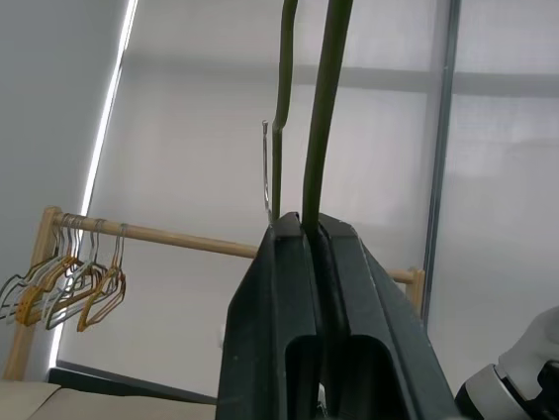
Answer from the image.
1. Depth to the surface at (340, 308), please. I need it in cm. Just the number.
6.5
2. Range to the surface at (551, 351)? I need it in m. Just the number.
0.321
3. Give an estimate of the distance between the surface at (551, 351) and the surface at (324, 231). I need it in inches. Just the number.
13.4
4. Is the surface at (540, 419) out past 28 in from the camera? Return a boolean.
false
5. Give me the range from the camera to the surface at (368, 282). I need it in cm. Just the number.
7.0
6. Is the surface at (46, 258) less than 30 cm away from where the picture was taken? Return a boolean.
false
